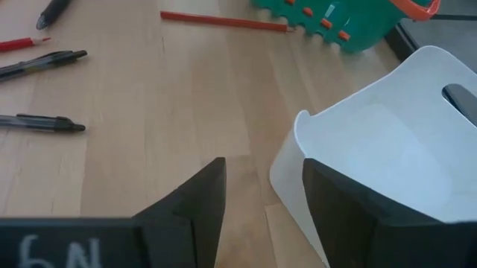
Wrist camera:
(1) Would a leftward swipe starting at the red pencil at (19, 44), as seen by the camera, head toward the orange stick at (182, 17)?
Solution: no
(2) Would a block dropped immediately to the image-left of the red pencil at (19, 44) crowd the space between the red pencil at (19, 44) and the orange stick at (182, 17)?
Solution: no
